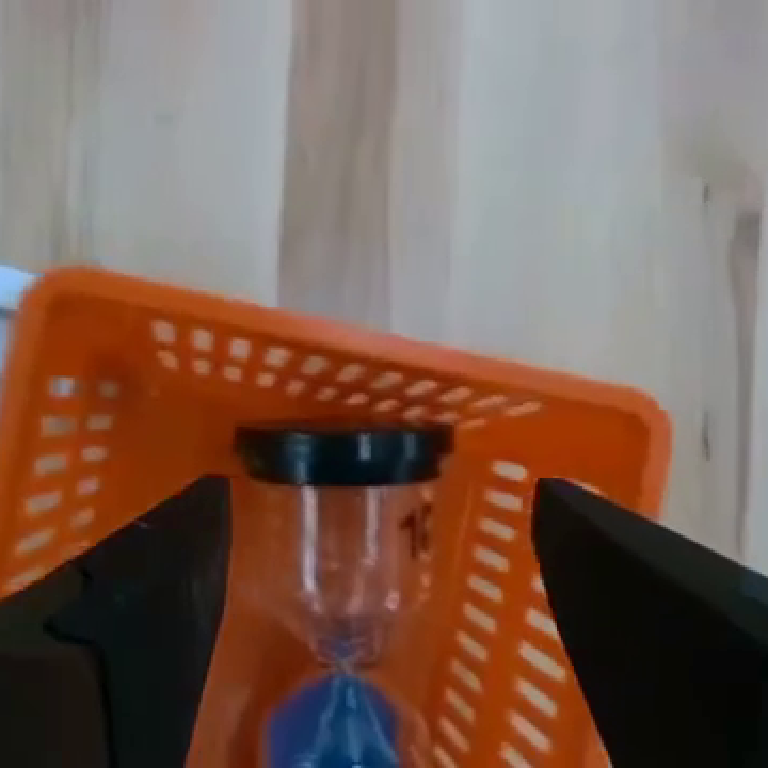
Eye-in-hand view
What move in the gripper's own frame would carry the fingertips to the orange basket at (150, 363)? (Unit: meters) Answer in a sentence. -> Move the gripper 0.045 m left, 0.010 m up and 0.041 m forward.
